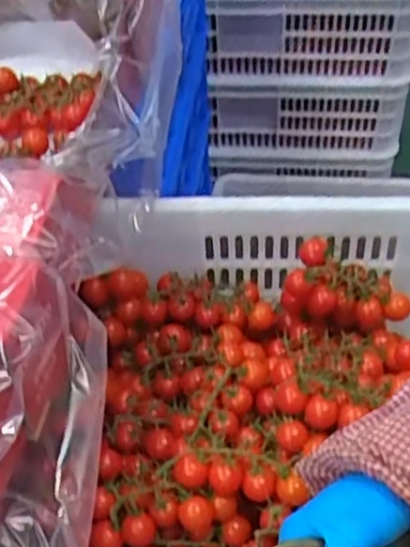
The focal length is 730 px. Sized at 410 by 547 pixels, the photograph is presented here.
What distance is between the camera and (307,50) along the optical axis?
145.0 centimetres

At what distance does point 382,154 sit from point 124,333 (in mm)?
1031

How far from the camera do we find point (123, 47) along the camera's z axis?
2.344 feet

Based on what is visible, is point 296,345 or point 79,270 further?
point 296,345

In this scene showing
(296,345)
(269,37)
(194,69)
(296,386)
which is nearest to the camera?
(296,386)

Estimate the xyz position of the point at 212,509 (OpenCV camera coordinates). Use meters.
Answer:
(0.006, 0.186, 0.553)

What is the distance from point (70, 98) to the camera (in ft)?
2.369

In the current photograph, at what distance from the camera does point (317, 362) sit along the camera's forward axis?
2.138 ft

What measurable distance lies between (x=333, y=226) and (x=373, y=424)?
1.111 feet

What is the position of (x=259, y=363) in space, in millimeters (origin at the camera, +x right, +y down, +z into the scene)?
(49, 82, 649)

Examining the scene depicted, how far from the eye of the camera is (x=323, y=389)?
1.928ft

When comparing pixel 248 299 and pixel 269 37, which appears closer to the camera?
pixel 248 299

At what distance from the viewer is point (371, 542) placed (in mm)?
359

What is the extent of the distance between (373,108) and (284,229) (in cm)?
88.8

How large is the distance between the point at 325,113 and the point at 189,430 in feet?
3.432

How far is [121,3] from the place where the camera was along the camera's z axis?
718 mm

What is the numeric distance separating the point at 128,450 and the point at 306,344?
197 mm

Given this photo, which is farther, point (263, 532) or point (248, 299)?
point (248, 299)

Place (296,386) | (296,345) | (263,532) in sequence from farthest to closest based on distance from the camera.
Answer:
1. (296,345)
2. (296,386)
3. (263,532)

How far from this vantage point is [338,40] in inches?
56.19

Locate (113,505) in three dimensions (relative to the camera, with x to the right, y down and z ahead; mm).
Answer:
(-73, 184, 556)

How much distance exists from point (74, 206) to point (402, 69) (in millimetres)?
1079

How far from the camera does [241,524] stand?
1.868 feet
